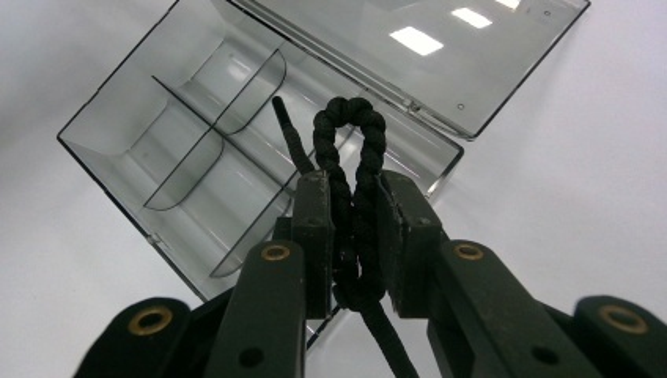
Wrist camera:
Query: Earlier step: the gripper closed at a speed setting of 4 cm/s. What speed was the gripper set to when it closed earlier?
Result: 4 cm/s
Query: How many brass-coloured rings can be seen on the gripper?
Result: Four
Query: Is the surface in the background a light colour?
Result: Yes, it's whitish.
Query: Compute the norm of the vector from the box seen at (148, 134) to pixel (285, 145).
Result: 10.1cm
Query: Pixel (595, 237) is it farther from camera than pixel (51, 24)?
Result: no
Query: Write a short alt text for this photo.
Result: A robot gripper holds a looped black cord above an open clear plastic box.
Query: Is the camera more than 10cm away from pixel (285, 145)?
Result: yes
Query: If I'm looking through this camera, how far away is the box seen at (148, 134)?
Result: 23.2cm
